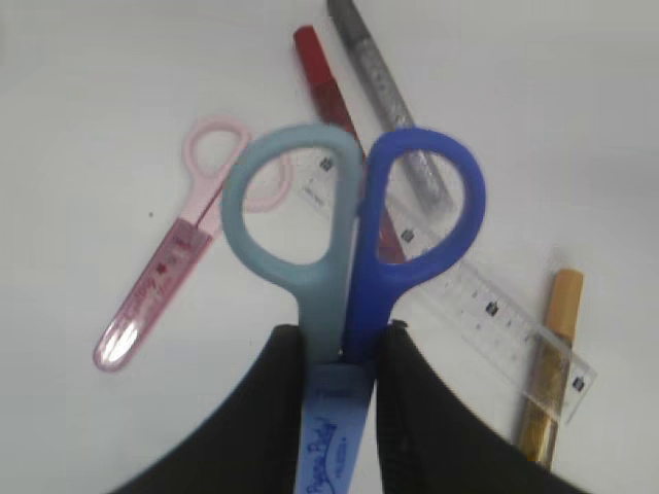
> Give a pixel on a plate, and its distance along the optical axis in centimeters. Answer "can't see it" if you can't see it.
can't see it
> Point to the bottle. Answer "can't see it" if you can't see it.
can't see it
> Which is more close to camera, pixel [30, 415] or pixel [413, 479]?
Pixel [413, 479]
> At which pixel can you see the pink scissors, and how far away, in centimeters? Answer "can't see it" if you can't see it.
[170, 277], 22.2 cm
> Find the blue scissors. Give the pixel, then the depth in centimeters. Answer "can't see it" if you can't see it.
[351, 220], 10.3 cm
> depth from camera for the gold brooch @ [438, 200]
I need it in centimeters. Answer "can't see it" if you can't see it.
can't see it
